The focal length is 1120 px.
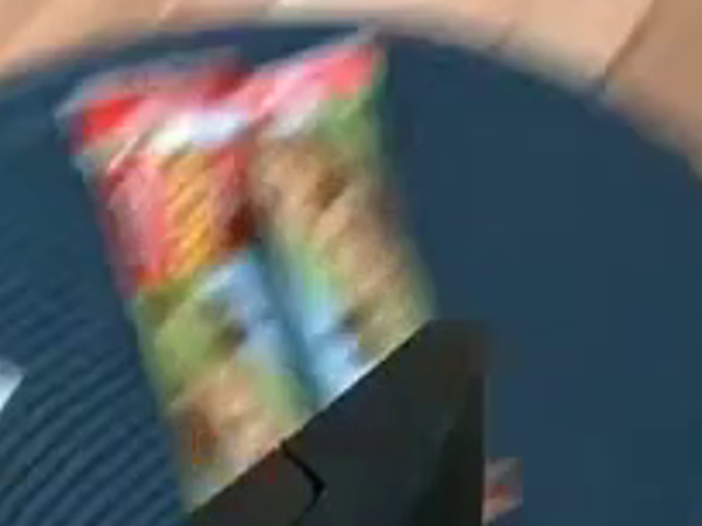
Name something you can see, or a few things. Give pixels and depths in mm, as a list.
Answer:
- bars [187, 256]: 286 mm

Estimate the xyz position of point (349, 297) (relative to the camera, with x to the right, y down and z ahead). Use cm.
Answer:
(0.1, 0.9, 29.4)

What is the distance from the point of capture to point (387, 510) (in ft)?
0.225

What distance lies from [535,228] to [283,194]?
0.250 feet

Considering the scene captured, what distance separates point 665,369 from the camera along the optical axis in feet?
1.080

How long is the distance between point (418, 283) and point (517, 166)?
4.6 cm

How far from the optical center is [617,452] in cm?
32.5

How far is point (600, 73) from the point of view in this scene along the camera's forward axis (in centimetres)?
32.8

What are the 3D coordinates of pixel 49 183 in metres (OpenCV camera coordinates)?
(-0.074, -0.021, 0.296)

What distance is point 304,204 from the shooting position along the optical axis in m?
0.293

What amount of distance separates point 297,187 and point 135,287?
48mm

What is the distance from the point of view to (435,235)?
12.40 inches

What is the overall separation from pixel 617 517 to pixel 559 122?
11.8 cm

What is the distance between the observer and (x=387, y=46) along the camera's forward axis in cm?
31.4

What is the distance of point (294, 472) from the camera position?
2.95 inches
